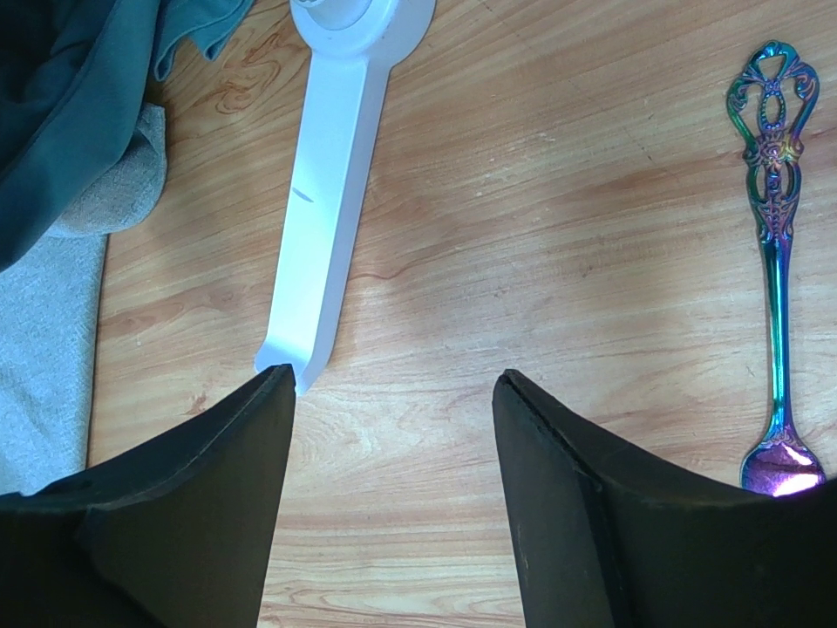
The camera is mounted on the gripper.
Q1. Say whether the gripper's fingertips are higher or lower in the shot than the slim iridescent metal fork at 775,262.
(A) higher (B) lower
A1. B

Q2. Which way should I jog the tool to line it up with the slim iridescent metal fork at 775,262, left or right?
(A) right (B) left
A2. A

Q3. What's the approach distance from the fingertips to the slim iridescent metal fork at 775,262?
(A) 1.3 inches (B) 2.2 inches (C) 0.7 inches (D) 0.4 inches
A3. B

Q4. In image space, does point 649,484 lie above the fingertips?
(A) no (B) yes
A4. A

